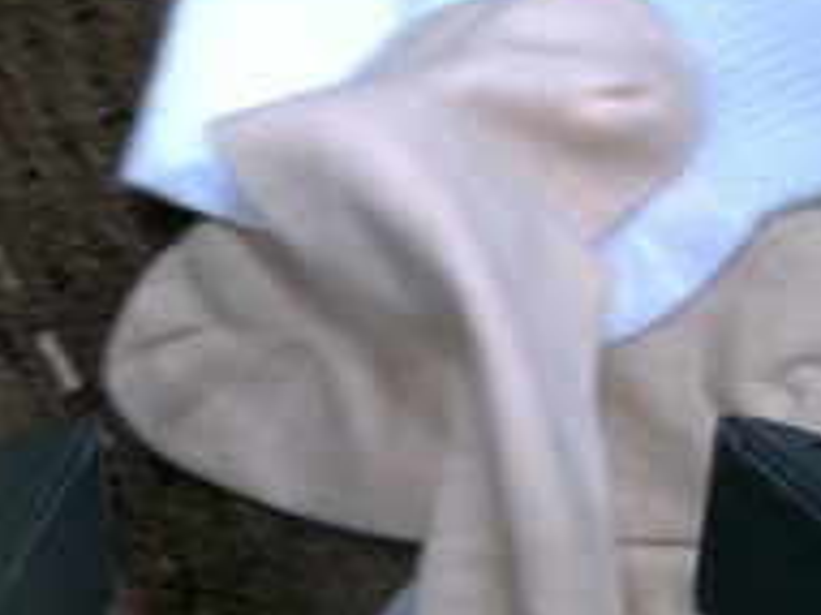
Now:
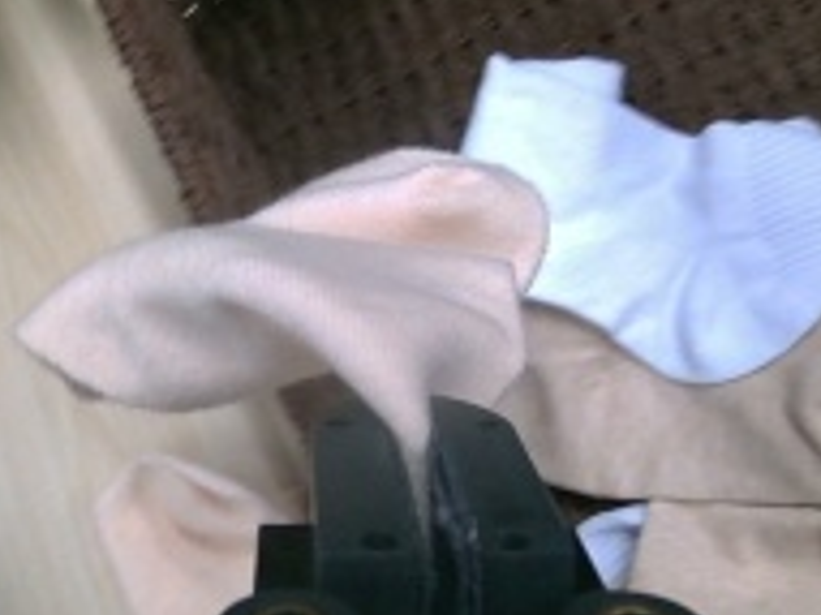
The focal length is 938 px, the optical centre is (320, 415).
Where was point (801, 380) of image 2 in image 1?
[731, 336]
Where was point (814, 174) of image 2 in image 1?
out of view
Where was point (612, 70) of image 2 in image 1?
out of view
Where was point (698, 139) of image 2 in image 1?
out of view
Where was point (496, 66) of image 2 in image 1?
out of view
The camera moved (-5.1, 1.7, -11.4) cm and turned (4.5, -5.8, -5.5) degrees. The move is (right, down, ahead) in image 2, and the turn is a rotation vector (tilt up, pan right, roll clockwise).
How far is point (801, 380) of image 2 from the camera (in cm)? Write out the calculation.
In image 1: (731, 336)
Lens distortion: small
Without the rotation = (731, 336) rotated by (-4.5, 5.8, 5.5) degrees = (851, 454)
Parallax in y = 454 - 380 = 74 px
Pixels from centre = 454 - 415 = 39 px
Depth = (focal length * move down - pixels from centre * move ahead) / parallax = (938 * 1.7 - 39 * (-11.4)) / 74 = (1594.6 - (-444.6)) / 74 = 2039.2 / 74 = 27.6 cm
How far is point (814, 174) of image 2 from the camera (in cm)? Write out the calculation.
In image 1: out of view, so can't triangulate
Estimated depth: about 28.4 cm
